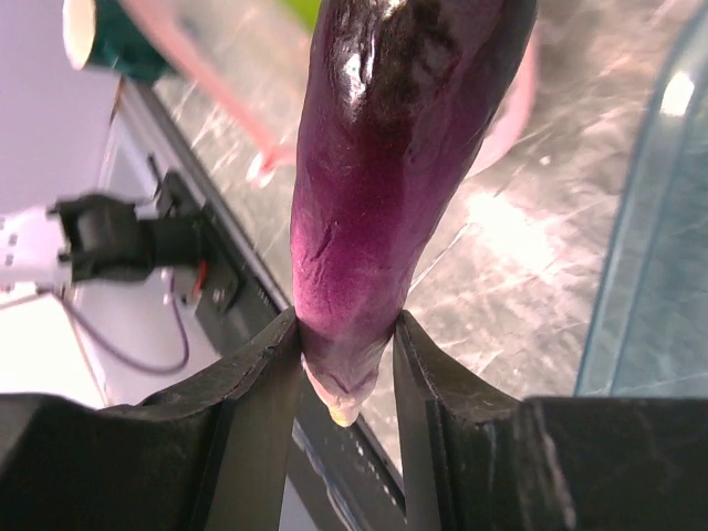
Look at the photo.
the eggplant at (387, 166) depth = 9 centimeters
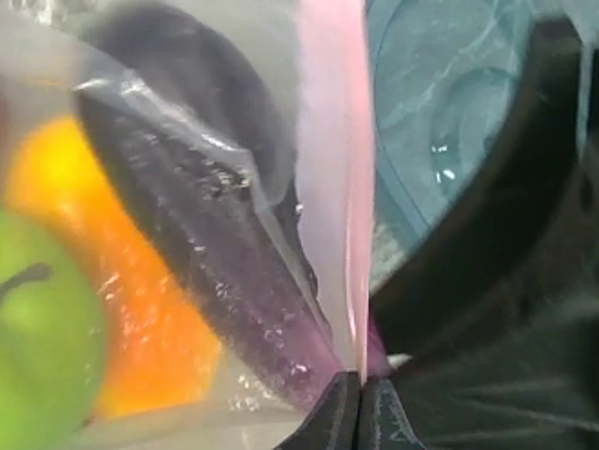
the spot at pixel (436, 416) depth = 19 centimeters
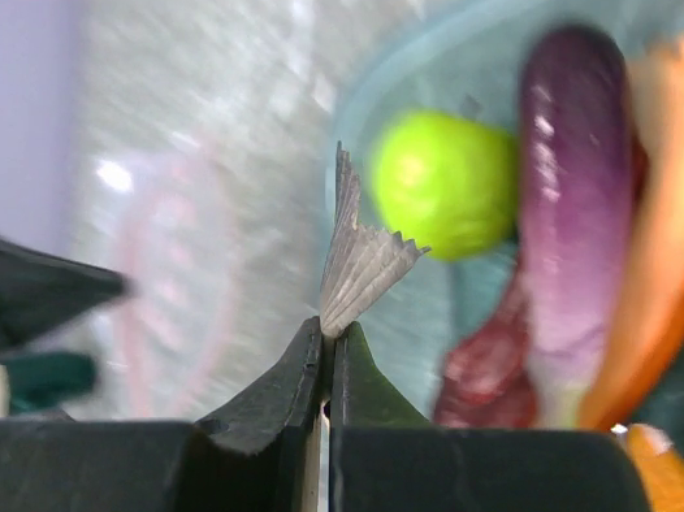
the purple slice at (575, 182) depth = 20 centimeters
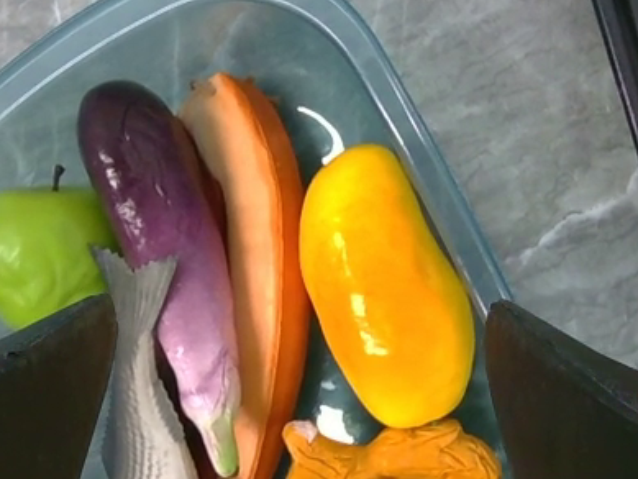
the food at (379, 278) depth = 26 centimeters
